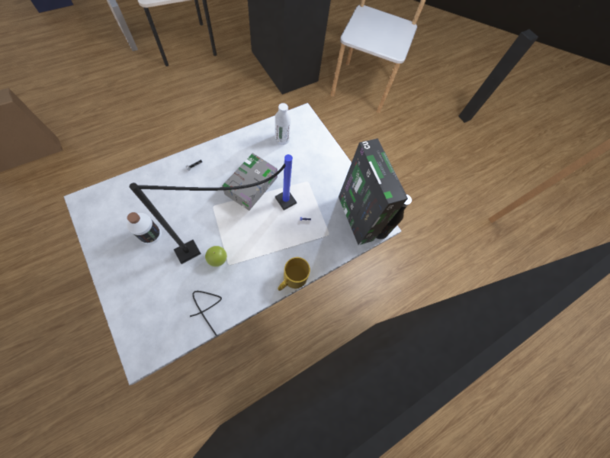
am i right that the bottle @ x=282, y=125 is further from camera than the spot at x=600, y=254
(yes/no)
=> yes
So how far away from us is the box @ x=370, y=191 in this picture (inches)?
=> 32.6
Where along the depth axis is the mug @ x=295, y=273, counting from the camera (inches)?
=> 38.1
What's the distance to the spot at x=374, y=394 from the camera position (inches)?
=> 19.3
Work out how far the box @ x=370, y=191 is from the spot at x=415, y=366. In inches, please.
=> 18.1
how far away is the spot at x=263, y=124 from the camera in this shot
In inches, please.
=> 46.9
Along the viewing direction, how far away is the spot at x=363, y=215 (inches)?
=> 36.2
